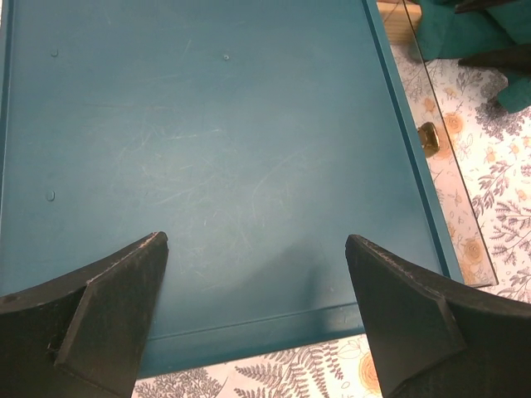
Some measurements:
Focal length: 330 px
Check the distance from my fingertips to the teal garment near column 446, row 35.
44.8 cm, roughly.

